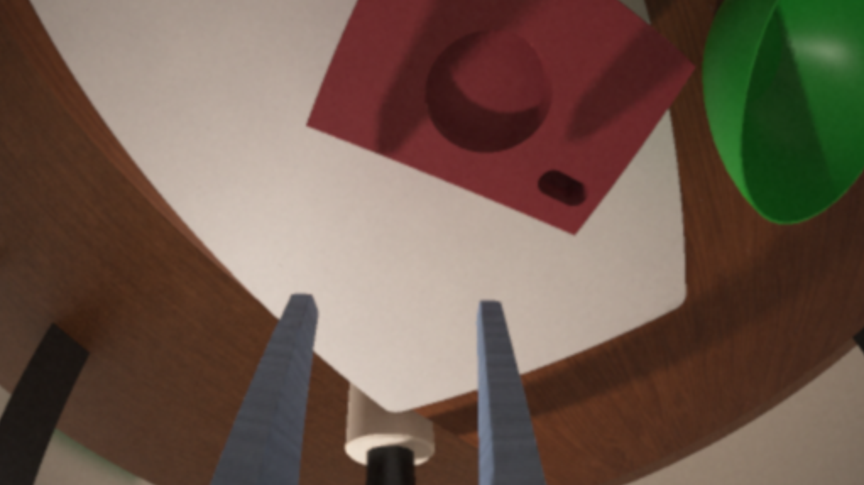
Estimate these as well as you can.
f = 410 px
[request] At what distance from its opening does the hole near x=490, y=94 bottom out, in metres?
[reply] 0.009m
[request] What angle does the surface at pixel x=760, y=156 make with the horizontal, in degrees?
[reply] 57°
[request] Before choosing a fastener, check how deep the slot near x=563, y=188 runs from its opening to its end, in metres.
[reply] 0.012m
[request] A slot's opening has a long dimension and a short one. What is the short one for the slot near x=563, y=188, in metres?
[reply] 0.009m
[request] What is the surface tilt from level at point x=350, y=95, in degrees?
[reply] 0°
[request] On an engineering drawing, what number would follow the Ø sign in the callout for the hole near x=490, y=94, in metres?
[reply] 0.036m
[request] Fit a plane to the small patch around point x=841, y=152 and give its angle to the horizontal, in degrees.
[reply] 75°
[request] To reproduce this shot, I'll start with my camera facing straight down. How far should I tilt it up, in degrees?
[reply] 38°
